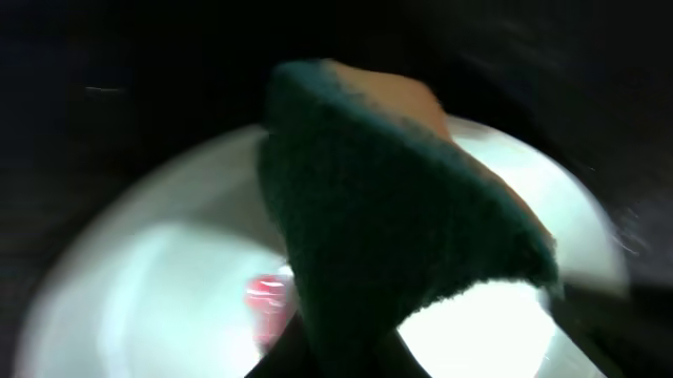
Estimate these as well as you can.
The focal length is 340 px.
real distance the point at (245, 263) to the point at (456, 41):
0.09 m
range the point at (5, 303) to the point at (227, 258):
0.07 m
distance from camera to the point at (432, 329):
0.13 m
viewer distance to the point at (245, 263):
0.11 m
